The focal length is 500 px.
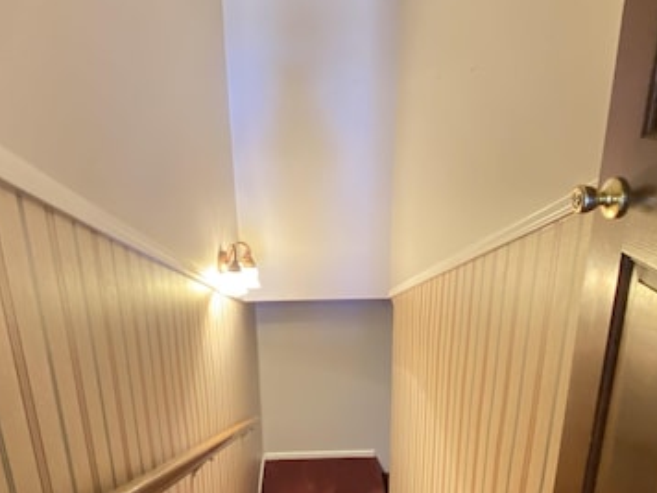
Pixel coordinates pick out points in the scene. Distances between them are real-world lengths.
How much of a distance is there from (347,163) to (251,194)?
0.69 metres

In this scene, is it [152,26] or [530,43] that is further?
[152,26]

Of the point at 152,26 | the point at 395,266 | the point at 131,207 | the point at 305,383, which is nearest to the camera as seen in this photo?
the point at 131,207

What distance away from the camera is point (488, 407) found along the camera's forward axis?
4.94ft

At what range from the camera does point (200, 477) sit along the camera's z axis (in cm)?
197

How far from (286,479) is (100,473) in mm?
3465

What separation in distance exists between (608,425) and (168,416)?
1315 mm

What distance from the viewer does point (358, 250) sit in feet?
12.0

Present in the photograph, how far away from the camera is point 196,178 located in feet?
7.50

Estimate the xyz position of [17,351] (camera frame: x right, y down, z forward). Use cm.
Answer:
(-54, 18, 86)

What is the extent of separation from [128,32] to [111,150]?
1.29ft

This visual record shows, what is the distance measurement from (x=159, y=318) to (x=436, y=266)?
1.18 metres

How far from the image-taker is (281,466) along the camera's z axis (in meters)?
4.38

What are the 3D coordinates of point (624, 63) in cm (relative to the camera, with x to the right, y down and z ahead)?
(44, -27, 76)

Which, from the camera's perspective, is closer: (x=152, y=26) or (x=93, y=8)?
(x=93, y=8)

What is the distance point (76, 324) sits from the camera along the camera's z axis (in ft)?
3.50

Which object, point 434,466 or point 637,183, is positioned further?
point 434,466

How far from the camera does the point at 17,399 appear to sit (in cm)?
85

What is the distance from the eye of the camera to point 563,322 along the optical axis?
108cm

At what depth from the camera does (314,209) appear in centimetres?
357

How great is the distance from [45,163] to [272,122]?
7.98 ft

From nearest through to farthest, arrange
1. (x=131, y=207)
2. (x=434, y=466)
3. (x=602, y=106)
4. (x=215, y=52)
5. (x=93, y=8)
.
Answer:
(x=602, y=106) → (x=93, y=8) → (x=131, y=207) → (x=434, y=466) → (x=215, y=52)

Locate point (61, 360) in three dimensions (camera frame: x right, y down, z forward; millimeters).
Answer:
(-535, 230, 999)
